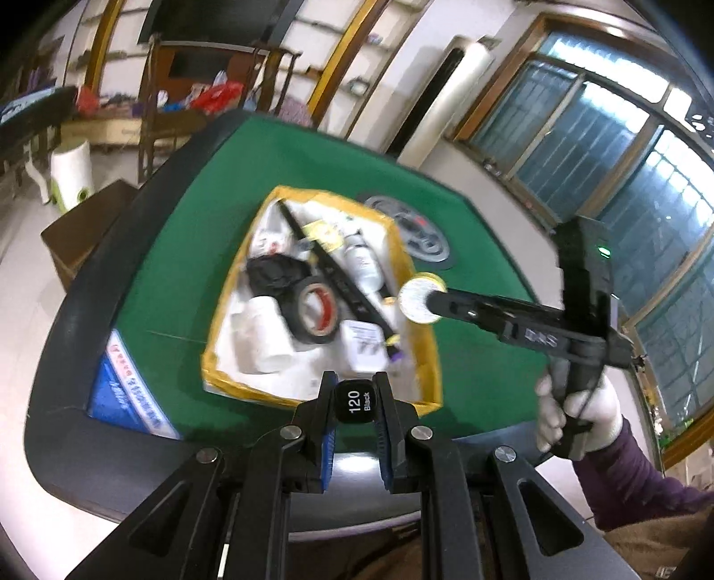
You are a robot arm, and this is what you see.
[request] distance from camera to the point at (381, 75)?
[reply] 154.9 centimetres
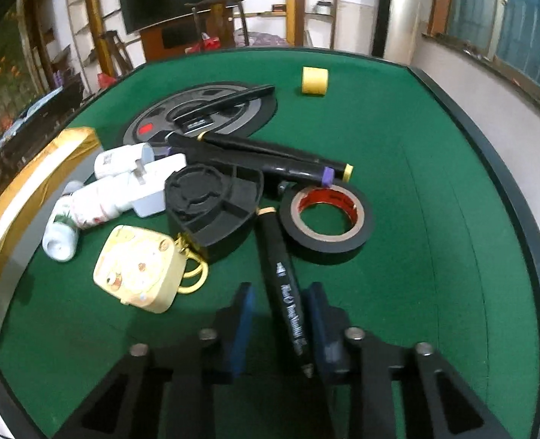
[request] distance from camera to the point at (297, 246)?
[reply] 13.3 centimetres
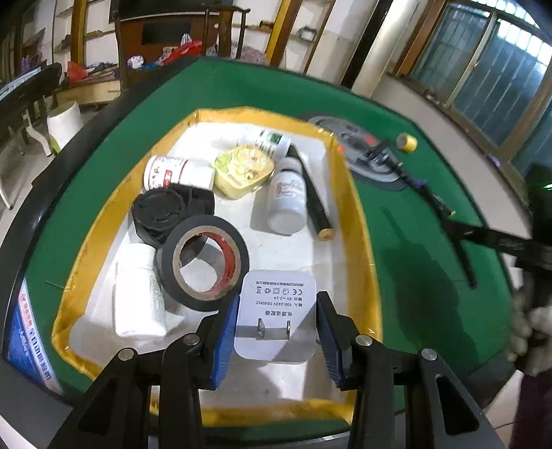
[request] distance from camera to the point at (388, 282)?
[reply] 20.1 centimetres
